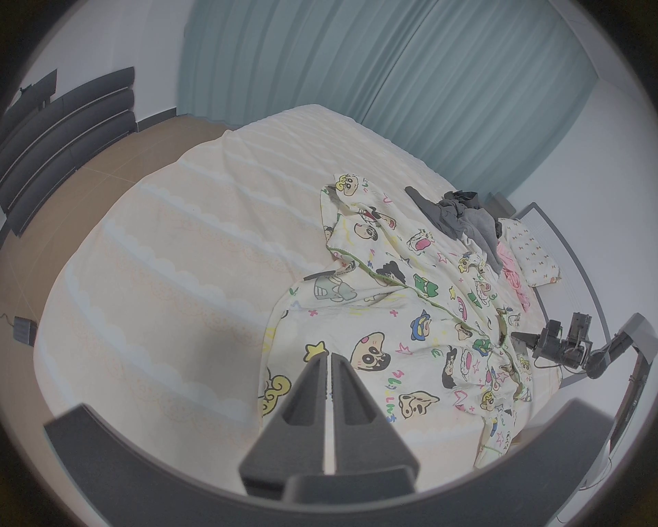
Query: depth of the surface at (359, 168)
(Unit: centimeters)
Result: 43.9 cm
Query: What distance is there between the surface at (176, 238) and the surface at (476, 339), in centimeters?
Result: 45.0 cm
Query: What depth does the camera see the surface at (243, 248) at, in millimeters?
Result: 179 mm
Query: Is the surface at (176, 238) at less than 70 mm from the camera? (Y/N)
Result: N
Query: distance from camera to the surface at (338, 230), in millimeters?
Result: 235 mm
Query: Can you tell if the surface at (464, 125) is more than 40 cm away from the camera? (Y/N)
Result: Y
